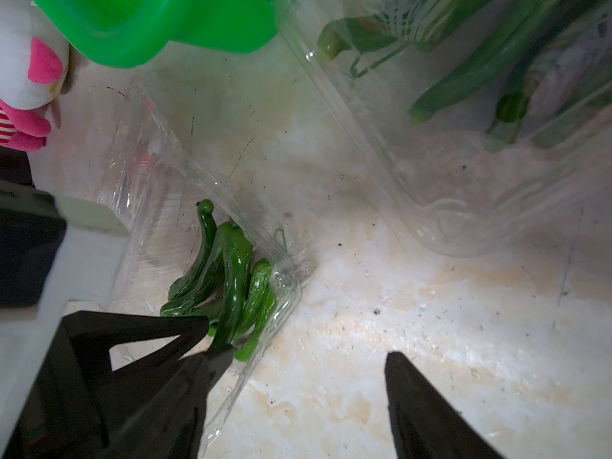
From the camera's perspective, if the gripper moves sideways to knock the pink-and-white plush aside, is the gripper side farthest from the pink-and-white plush its left or right? Return JSON. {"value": "right"}
To make the centring error on the green basket at (x=127, y=40) worse, should the camera be rotated left or right? Return JSON. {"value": "right"}
